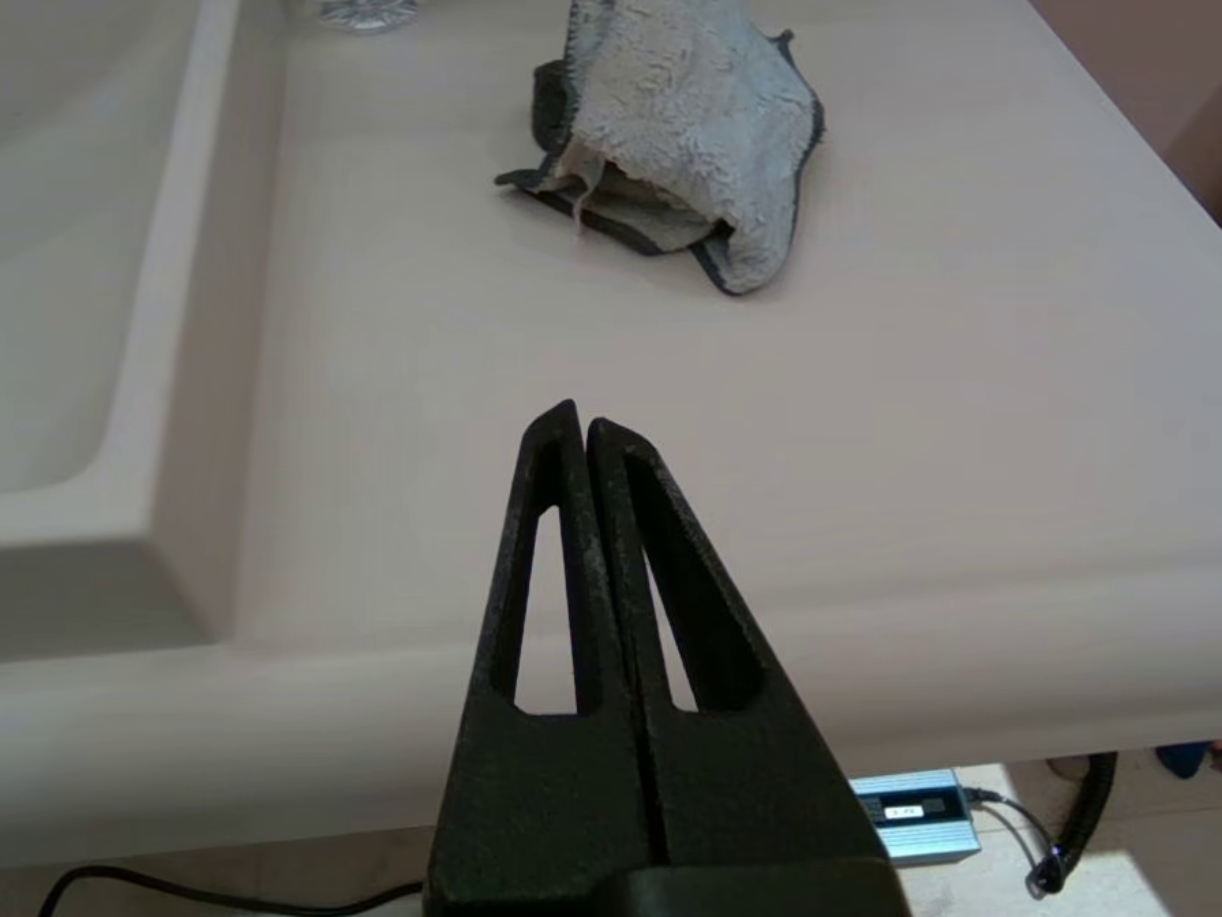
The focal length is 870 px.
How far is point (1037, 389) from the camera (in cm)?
29.1
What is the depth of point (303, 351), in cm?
29.8
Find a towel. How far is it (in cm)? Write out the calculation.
Location: (688, 134)
Edges: (559, 60), (802, 171)
Apparent size = √((802 − 559)² + (171 − 60)²) = 267 px
Physical size ≈ 9.5 cm
Depth = focal length × physical size ÷ apparent size = 870 × 9.5 ÷ 267 = 31.0 cm
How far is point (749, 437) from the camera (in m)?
0.279
